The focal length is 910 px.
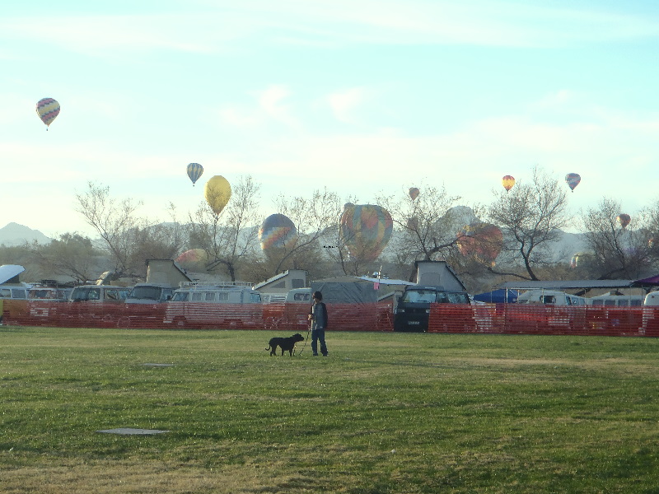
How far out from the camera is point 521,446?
30.6ft

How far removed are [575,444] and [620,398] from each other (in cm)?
405

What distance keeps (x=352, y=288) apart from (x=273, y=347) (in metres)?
21.3

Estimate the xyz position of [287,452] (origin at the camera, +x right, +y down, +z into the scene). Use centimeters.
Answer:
(-42, 204, 904)

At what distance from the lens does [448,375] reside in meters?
16.5

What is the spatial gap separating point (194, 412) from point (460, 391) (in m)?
4.41

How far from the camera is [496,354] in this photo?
23.1m

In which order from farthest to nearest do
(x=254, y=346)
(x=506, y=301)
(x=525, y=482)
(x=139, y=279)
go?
(x=139, y=279), (x=506, y=301), (x=254, y=346), (x=525, y=482)

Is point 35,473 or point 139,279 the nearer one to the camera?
point 35,473

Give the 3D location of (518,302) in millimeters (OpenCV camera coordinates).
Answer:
(10106, 2972, 48594)

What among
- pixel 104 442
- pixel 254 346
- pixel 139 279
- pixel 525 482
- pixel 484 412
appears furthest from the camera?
pixel 139 279

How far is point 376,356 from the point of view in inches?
858

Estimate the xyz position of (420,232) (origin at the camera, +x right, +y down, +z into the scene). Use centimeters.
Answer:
(767, -121, 7656)

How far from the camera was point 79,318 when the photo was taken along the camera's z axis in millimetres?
42344

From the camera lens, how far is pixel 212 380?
15.5 meters

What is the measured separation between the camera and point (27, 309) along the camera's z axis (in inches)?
1695

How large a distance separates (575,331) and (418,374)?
2043 centimetres

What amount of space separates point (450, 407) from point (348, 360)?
829 cm

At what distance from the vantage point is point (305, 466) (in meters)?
8.39

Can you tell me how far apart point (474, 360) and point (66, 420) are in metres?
11.8

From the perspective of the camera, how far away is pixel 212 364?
18.8 metres

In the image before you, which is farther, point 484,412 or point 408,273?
point 408,273

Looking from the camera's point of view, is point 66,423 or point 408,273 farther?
point 408,273
